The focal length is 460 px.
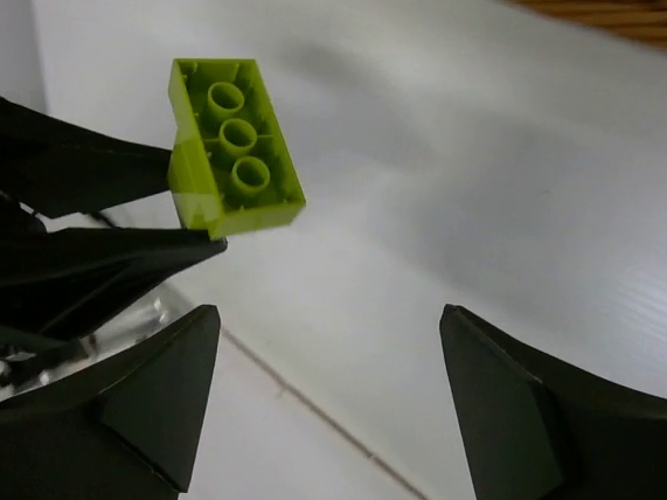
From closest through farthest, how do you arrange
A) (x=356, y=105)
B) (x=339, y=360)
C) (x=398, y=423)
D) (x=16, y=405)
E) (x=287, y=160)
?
(x=16, y=405)
(x=287, y=160)
(x=356, y=105)
(x=398, y=423)
(x=339, y=360)

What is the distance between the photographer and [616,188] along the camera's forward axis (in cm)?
20.4

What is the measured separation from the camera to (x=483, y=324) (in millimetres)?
122

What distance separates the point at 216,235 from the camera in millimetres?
157

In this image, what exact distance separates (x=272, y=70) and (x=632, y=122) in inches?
8.78

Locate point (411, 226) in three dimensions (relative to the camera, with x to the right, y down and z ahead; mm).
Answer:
(48, -15, 281)

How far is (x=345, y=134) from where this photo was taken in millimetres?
294

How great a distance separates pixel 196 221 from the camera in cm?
17.6

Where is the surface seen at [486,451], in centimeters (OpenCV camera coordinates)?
(3.6, 4.7, 10.6)

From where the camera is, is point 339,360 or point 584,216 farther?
point 339,360

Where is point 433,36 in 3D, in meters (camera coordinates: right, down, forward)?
(0.052, -0.111, 0.237)

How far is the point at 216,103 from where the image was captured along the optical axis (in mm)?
159

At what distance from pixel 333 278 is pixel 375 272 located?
0.04 metres

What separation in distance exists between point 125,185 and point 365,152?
0.478ft

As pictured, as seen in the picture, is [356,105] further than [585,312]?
Yes

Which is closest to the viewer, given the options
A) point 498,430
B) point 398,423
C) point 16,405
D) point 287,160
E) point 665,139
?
point 16,405

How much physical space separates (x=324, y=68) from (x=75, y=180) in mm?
167

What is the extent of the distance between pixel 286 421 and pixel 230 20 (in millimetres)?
343

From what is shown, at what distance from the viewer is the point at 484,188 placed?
24.4 cm

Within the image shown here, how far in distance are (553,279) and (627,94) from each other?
9.3 centimetres

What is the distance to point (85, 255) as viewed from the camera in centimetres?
15.7

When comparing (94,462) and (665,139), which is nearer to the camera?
(94,462)

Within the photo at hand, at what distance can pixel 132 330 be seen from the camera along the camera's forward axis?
1.658 feet
